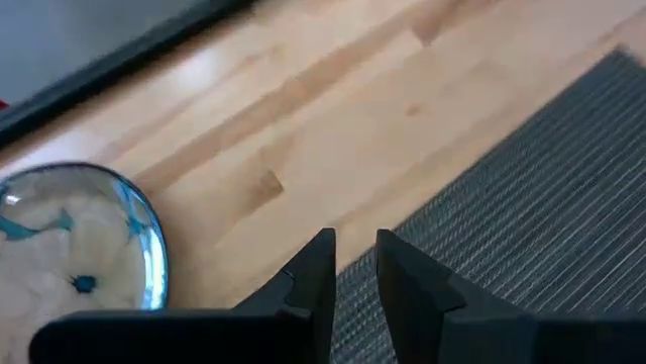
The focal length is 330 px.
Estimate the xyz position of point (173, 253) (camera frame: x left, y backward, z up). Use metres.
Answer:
(0.132, -0.280, -0.058)

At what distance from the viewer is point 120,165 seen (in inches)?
12.13

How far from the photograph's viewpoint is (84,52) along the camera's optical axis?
13.67 inches

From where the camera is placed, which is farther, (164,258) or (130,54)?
(130,54)

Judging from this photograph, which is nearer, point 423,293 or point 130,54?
point 423,293

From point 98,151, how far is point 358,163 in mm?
252

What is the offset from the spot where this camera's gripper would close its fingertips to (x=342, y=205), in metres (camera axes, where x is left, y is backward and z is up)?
(-0.004, -0.171, 0.002)

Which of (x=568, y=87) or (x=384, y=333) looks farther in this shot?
(x=568, y=87)

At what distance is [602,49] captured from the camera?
0.305 m

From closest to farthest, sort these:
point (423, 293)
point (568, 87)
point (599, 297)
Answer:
point (423, 293)
point (599, 297)
point (568, 87)

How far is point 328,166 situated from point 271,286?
22.9cm

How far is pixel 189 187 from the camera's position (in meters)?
0.296

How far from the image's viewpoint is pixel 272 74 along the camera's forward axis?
324 mm

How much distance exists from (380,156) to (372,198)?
3.9 cm

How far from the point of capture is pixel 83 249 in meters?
0.287

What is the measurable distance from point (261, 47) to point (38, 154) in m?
0.244

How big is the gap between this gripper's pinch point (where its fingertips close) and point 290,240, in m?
0.173

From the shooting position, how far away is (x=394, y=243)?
91mm

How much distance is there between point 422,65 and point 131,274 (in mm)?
324

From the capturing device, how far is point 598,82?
0.968 ft

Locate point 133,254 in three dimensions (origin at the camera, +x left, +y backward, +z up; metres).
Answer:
(0.165, -0.278, -0.059)

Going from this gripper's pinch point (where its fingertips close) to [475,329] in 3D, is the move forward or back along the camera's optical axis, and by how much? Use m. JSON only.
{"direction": "back", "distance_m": 0.062}

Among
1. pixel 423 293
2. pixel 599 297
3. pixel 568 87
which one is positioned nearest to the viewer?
pixel 423 293

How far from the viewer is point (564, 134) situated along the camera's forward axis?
0.283 meters

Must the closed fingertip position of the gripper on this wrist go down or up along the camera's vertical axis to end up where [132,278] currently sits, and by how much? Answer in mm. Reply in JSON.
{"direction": "down", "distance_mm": 60}

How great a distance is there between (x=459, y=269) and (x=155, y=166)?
0.927ft

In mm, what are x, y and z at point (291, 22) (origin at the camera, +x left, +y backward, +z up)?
(36, -340, 170)
